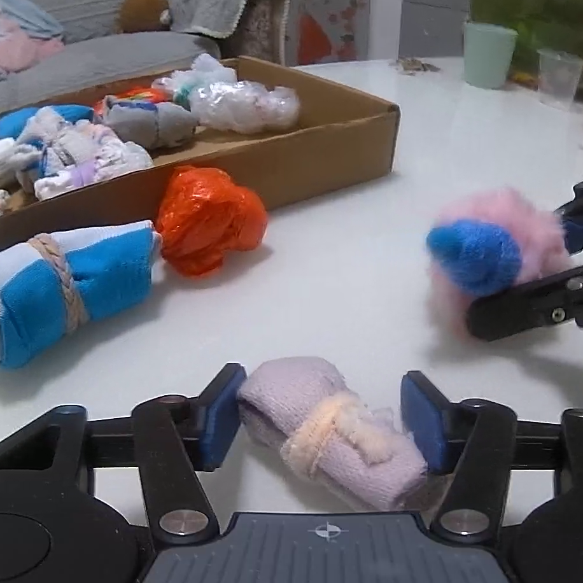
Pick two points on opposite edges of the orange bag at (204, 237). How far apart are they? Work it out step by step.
Real size ≈ 5.1 cm
Edges: (189, 277), (229, 174)
Size in the image = √((229 - 189)² + (277 - 174)²) = 110 px
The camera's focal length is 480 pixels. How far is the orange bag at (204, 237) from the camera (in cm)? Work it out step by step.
Depth = focal length × real size / size in the image = 480 × 5.1 / 110 = 22.3 cm
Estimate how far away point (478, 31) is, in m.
0.541
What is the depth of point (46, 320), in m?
0.158
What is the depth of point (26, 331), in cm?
15.2
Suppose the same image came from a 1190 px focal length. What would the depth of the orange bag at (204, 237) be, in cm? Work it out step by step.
Depth = focal length × real size / size in the image = 1190 × 5.1 / 110 = 55.2 cm
